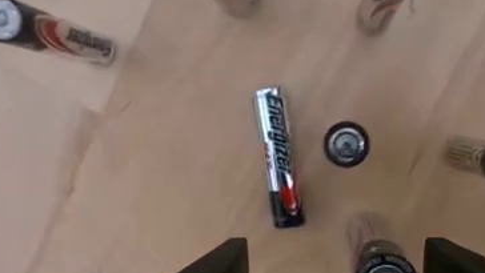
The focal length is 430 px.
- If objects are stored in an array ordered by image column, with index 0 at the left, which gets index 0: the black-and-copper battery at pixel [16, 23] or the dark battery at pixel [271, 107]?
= the black-and-copper battery
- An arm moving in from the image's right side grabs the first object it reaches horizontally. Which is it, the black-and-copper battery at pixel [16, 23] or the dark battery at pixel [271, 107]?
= the dark battery
